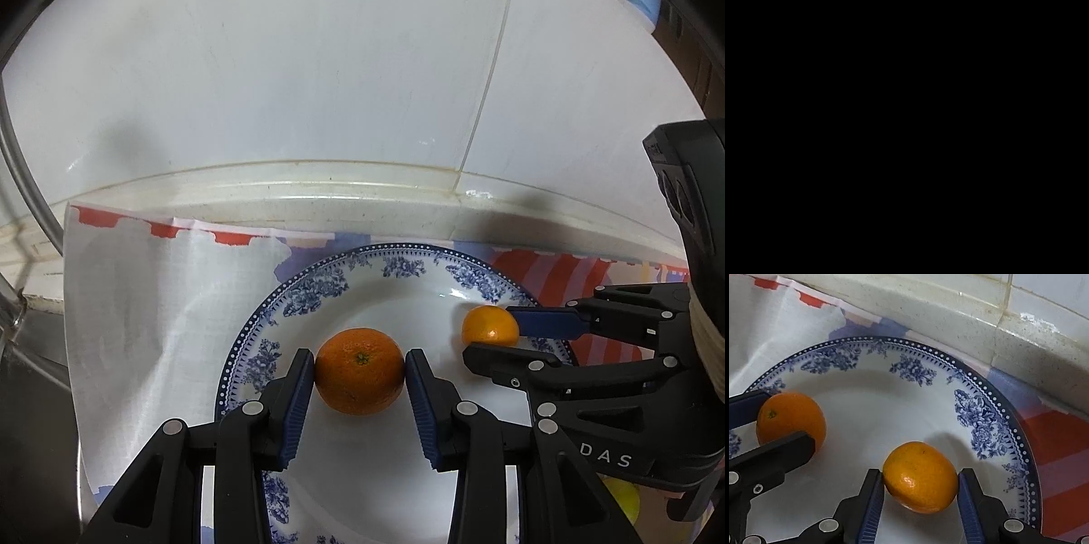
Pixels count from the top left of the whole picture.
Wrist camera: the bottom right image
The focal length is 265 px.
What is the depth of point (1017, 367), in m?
0.145
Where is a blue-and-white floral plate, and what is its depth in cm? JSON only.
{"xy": [985, 410], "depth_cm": 14.3}
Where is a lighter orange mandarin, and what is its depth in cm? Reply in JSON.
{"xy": [920, 477], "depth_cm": 10.4}
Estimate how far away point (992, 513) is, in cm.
8.1
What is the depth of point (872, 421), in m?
0.157
